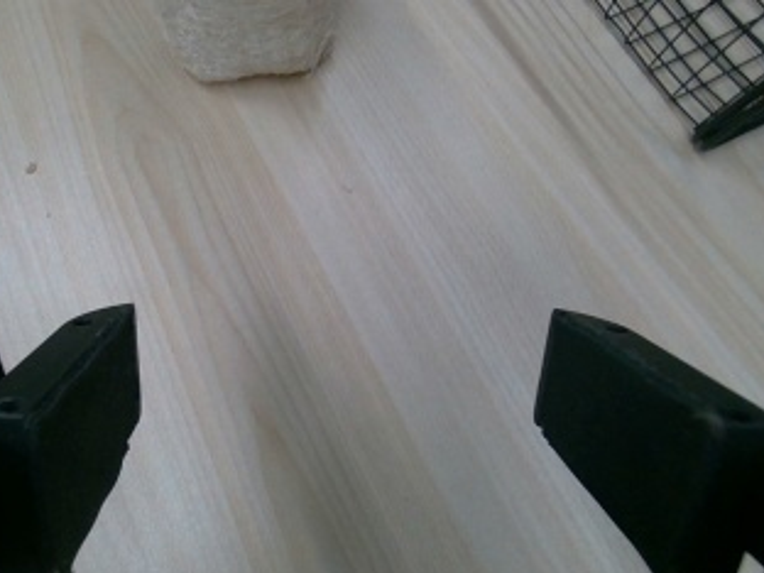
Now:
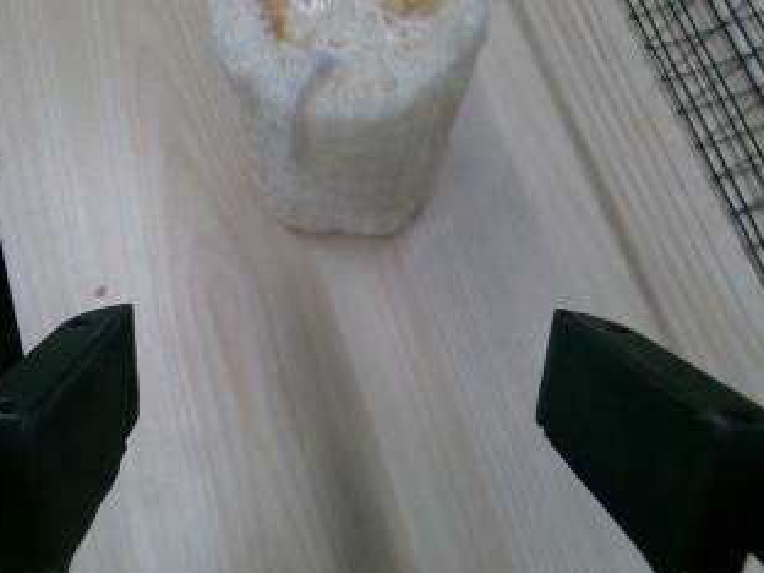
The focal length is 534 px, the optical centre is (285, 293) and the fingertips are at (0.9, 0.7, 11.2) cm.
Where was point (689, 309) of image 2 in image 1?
[585, 104]
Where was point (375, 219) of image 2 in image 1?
[282, 47]
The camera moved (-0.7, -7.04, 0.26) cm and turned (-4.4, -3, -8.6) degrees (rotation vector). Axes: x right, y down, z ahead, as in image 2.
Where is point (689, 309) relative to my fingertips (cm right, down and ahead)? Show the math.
Same point in image 1: (585, 104)
Lens distortion: small
Corrected for the turn = (585, 104) rotated by (4.4, 3, 8.6) degrees = (662, 102)
Parallax in y = 102 − 309 = -207 px
Pixels from centre = 102 − 293 = -191 px
Depth = (focal length × move down − pixels from centre × move ahead) ÷ parallax = (534 × (-7.04) − (-191) × 0.26) ÷ (-207) = (-3759.36 − (-49.66)) ÷ (-207) = -3709.7 ÷ (-207) = 17.9 cm
Right of the camera ≈ 13.7 cm
Down from the camera ≈ 0.6 cm
From the fingertips = (right, down, depth) − fingertips = (13.7, 0.6, 17.9) − (0.9, 0.7, 11.2) = (12.8, -0.1, 6.7) cm
Between the fingers? no
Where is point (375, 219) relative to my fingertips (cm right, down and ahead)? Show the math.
Same point in image 1: (282, 47)
Lens distortion: small
Corrected for the turn = (282, 47) rotated by (4.4, 3, 8.6) degrees = (352, -1)
Parallax in y = -1 − 219 = -220 px
Pixels from centre = -1 − 293 = -294 px
Depth = (focal length × move down − pixels from centre × move ahead) ÷ parallax = (534 × (-7.04) − (-294) × 0.26) ÷ (-220) = (-3759.36 − (-76.44)) ÷ (-220) = -3682.92 ÷ (-220) = 16.7 cm
Right of the camera = (x − centre x) × depth ÷ focal length = (375 − 285) × 16.7 ÷ 534 = 2.8 cm
Down from the camera = (y − centre y) × depth ÷ focal length = (219 − 293) × 16.7 ÷ 534 = -2.3 cm
From the fingertips = (right, down, depth) − fingertips = (2.8, -2.3, 16.7) − (0.9, 0.7, 11.2) = (1.9, -3.0, 5.5) cm
Between the fingers? no
